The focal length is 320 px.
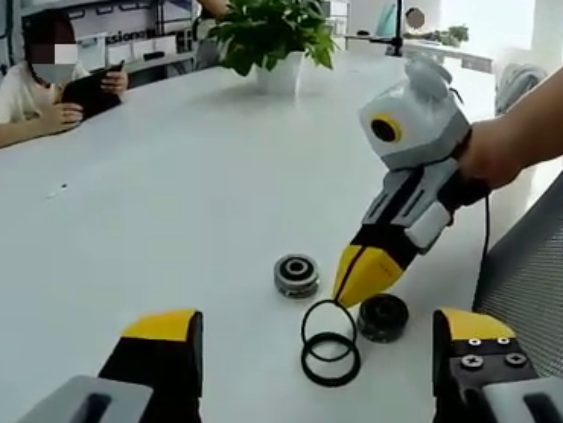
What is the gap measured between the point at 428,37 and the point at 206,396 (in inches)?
186.21

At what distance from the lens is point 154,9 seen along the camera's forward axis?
2432 millimetres

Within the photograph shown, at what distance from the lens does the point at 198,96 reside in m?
0.91

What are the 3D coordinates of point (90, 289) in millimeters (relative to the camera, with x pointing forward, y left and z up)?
(293, 204, -88)

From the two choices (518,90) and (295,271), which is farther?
(518,90)

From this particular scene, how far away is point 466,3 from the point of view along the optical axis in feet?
12.39

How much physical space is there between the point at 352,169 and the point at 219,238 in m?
0.24

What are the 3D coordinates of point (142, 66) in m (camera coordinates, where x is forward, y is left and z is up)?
(2.075, 1.081, 1.028)

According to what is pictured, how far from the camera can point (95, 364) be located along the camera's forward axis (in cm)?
22.3

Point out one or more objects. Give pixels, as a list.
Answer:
- ring (309, 324)

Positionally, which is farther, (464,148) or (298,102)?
(298,102)

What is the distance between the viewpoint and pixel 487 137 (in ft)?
0.72

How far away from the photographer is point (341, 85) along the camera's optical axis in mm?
985

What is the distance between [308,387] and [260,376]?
0.119 ft

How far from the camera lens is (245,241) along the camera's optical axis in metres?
0.36

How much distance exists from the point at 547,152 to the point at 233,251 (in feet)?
1.09

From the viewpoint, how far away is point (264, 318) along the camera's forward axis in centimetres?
27.2

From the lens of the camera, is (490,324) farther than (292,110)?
No
